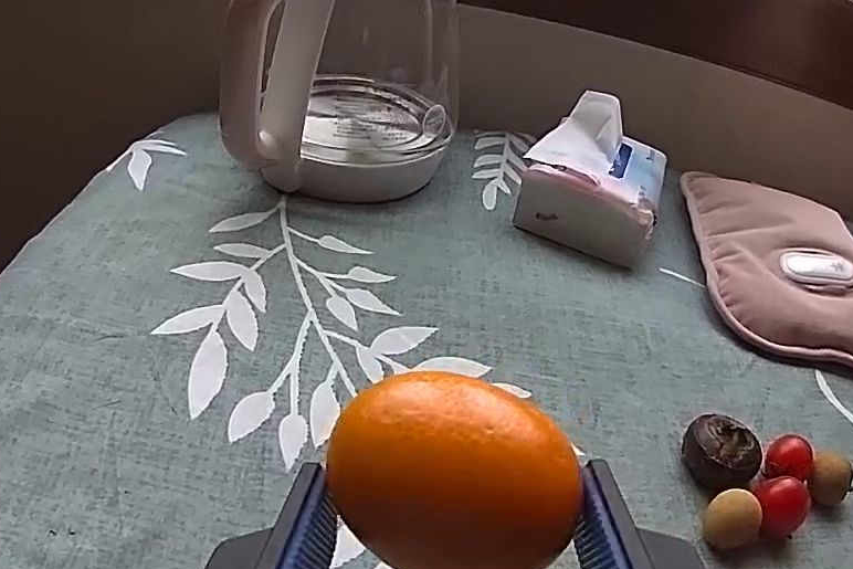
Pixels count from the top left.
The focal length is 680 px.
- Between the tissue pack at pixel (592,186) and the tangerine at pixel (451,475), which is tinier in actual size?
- the tangerine
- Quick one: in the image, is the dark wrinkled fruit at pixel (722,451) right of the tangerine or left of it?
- right
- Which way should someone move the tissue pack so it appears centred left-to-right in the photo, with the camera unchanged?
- left
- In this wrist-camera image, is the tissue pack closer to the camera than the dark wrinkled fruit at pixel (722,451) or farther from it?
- farther
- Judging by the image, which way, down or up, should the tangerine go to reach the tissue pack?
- up
